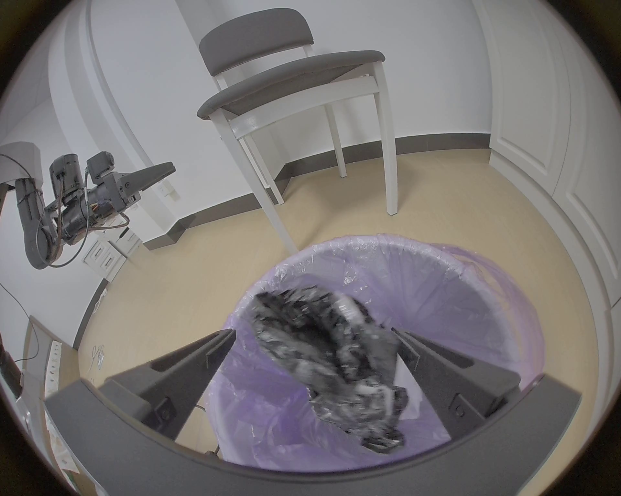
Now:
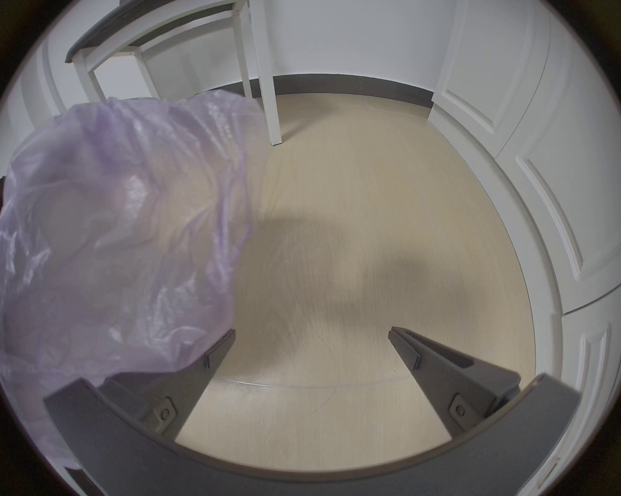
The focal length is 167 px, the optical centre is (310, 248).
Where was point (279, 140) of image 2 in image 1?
[396, 211]
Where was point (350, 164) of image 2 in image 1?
[458, 228]
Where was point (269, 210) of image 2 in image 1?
hidden
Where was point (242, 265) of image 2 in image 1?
hidden
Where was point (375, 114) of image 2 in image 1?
[450, 171]
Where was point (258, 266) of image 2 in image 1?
hidden
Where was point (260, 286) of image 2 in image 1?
hidden
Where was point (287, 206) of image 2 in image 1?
hidden
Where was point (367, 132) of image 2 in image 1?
[455, 193]
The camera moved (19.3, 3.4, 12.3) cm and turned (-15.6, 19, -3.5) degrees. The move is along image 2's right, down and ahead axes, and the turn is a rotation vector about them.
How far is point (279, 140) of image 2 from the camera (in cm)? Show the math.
Same point in image 1: (396, 211)
Lens distortion: too large to triangulate
Depth by eye ~ 37.6 cm
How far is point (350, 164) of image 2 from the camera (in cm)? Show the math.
Same point in image 1: (458, 228)
Lens distortion: too large to triangulate
Depth by eye ~ 34.1 cm
